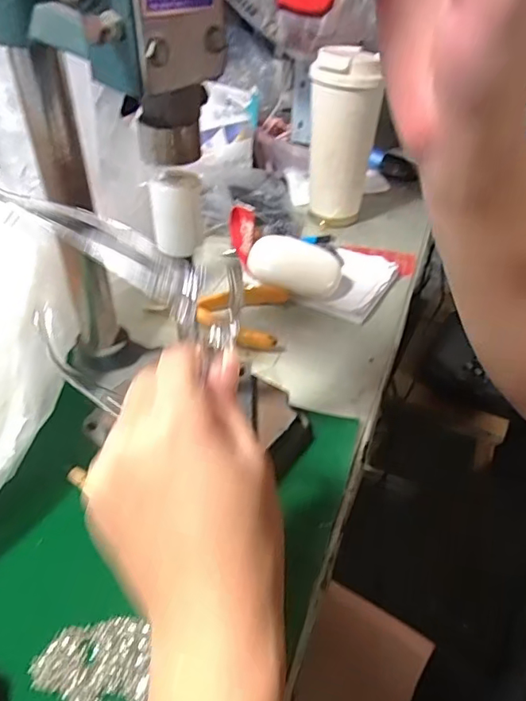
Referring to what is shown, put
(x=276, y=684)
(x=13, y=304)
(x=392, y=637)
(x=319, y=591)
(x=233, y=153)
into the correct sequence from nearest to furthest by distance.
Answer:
1. (x=276, y=684)
2. (x=319, y=591)
3. (x=13, y=304)
4. (x=392, y=637)
5. (x=233, y=153)

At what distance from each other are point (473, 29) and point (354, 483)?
287mm

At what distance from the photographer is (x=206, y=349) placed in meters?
0.24

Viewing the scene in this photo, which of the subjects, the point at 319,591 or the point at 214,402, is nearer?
the point at 214,402

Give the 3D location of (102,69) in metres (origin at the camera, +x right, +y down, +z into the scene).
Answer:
(-0.070, -0.122, 0.227)

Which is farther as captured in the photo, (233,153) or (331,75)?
(233,153)

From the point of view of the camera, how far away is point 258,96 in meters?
0.84

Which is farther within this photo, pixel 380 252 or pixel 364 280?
pixel 380 252

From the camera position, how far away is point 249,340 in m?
0.48

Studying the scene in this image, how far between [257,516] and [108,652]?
0.531 ft

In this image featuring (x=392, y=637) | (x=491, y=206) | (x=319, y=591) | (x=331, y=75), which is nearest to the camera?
(x=491, y=206)

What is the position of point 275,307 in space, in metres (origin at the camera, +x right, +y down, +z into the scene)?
(0.013, -0.044, 0.538)

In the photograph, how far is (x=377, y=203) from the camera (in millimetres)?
758

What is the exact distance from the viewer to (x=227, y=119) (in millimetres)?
666

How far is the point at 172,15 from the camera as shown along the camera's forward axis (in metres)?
0.21

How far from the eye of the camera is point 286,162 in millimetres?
736

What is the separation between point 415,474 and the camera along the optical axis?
3.502 feet

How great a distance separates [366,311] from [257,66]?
1.855 ft

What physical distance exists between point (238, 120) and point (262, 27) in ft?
0.38

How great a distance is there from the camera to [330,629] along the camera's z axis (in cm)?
45.6

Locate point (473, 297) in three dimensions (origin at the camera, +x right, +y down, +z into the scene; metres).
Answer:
(0.123, -0.031, 0.305)

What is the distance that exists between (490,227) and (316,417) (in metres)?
0.21

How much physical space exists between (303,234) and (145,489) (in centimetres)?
50.8
